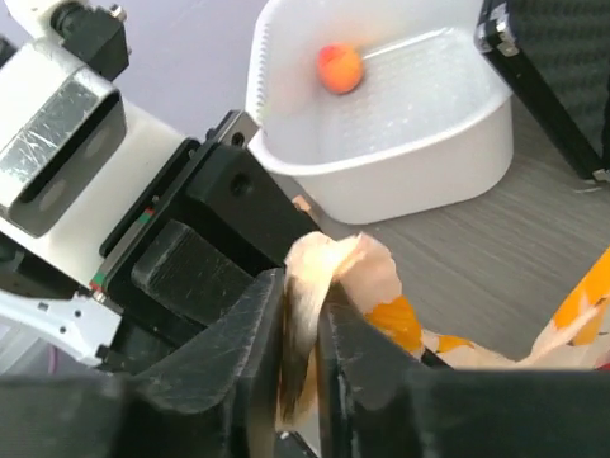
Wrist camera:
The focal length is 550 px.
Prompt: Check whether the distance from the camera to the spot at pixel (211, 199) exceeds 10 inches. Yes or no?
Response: no

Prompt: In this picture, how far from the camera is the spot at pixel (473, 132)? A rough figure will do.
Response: The depth is 49 centimeters.

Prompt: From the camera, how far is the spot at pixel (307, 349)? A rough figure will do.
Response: The spot at pixel (307, 349) sits about 13 centimeters away.

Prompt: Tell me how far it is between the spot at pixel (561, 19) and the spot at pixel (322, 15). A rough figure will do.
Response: About 34 centimeters apart.

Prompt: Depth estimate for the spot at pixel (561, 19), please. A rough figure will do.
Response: About 48 centimeters.

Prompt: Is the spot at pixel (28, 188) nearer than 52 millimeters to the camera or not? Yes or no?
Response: no

